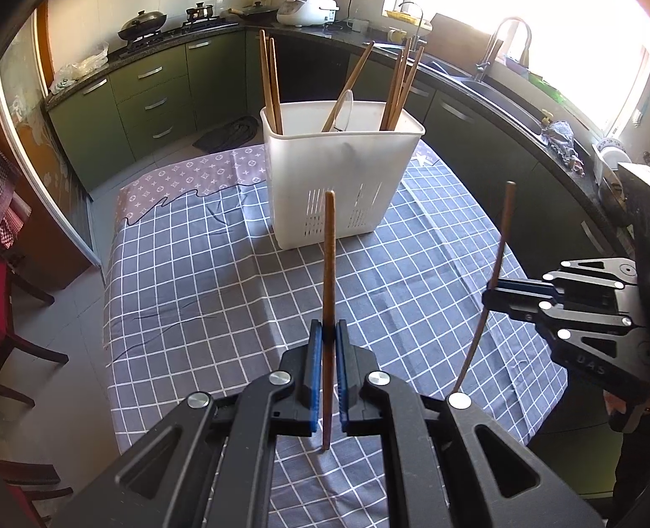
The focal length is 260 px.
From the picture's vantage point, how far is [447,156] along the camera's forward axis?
2.597 ft

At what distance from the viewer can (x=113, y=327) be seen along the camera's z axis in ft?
0.738

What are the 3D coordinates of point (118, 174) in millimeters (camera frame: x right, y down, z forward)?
(-1356, -589, 1217)

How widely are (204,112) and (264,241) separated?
1648 mm

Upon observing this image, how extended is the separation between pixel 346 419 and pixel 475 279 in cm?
32.9

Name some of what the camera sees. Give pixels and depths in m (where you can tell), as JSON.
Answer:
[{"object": "darker chopstick", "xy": [328, 258]}, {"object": "faucet", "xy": [483, 65]}, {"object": "checked tablecloth", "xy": [194, 284], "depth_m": 0.271}, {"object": "rice cooker", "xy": [307, 10]}, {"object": "white utensil caddy", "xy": [341, 186], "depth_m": 0.239}]

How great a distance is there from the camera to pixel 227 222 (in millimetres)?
320

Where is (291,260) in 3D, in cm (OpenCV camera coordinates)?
(-3.9, -0.5, 30.4)

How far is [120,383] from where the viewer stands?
0.195 meters

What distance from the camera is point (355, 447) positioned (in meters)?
0.203

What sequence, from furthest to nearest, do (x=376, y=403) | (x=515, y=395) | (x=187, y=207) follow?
1. (x=187, y=207)
2. (x=515, y=395)
3. (x=376, y=403)

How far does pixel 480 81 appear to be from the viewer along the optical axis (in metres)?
0.803

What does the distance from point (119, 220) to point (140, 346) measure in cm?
21.7

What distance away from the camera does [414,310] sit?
11.35 inches

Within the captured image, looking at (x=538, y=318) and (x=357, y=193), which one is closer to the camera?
(x=538, y=318)

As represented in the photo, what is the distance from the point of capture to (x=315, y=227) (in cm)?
28.4

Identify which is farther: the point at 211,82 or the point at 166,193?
the point at 211,82

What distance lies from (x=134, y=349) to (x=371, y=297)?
0.921 feet
